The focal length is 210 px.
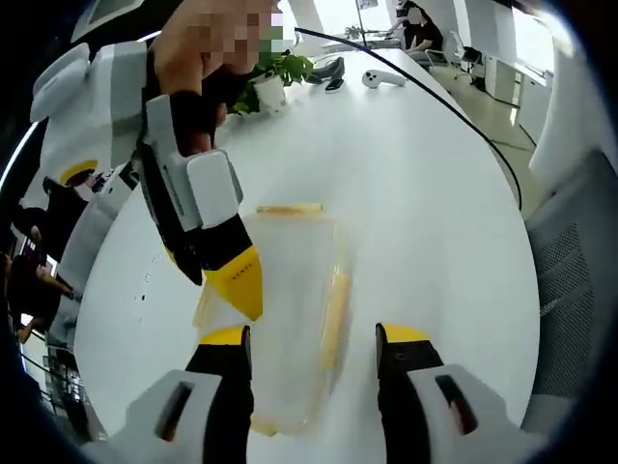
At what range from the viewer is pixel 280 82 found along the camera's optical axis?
42.5cm

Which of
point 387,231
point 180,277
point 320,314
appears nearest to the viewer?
point 320,314

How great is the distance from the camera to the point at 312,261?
0.733ft

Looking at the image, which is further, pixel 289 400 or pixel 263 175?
pixel 263 175

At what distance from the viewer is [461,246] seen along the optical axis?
0.596 ft

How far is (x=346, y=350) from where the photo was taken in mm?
162

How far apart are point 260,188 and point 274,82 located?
12.77 inches

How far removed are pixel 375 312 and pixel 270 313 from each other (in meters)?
0.106

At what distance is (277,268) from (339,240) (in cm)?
7.7

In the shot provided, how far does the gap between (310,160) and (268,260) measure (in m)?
0.182

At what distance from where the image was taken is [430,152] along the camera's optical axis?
0.270 meters

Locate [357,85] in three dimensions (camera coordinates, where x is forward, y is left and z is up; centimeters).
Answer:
(51.2, -13.9, 45.9)

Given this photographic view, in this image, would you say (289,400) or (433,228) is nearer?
(289,400)

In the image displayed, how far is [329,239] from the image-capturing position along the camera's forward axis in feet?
0.765

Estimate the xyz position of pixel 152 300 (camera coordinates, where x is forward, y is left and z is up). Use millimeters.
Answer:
(255, 276, -117)

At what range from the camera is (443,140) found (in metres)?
0.278

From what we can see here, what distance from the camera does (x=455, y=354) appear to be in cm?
12.7

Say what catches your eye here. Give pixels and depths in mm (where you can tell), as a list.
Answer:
- yellow latch (336,309): 186 mm
- white table (415,193): 235 mm
- potted plant (270,82): 412 mm
- clear container (290,309)
